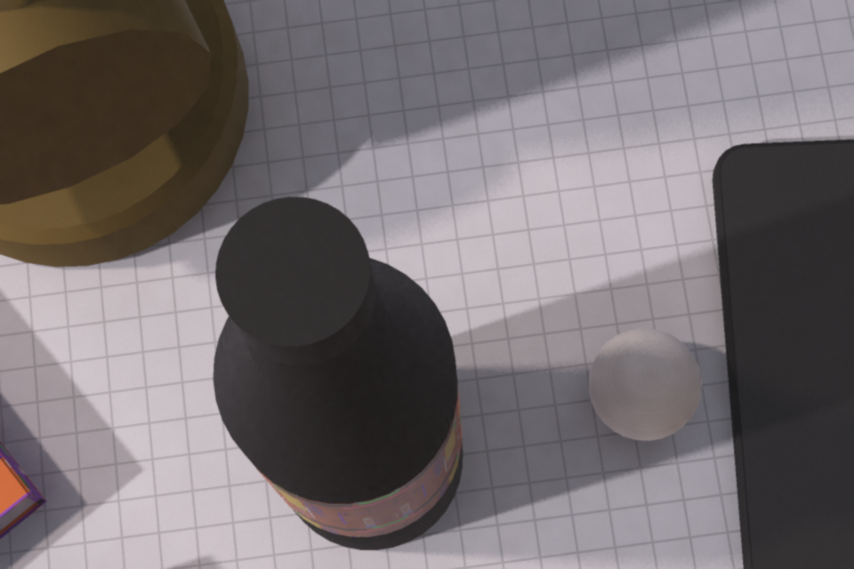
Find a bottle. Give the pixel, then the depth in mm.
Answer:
[336, 376], 353 mm

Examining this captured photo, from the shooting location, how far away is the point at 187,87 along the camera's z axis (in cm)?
49.0

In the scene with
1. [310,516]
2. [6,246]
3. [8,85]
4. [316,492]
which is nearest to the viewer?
[316,492]

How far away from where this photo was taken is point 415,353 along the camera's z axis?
15.33 inches

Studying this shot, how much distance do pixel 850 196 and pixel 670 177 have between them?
60mm

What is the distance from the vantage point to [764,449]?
536mm

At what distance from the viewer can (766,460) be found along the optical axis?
1.755ft

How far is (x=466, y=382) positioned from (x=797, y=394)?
107mm

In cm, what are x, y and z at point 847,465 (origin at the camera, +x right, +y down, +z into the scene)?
(13.3, 5.7, 53.4)

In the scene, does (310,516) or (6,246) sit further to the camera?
(6,246)

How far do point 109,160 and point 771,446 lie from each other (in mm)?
226

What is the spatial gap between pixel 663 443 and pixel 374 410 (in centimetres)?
18.8

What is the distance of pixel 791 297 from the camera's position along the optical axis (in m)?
0.548

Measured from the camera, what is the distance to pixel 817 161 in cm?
56.0

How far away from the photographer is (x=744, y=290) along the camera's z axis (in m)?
0.549

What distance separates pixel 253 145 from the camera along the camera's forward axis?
0.577 meters

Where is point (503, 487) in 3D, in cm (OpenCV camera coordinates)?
(2.5, 6.6, 54.4)

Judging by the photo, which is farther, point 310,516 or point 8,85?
point 310,516
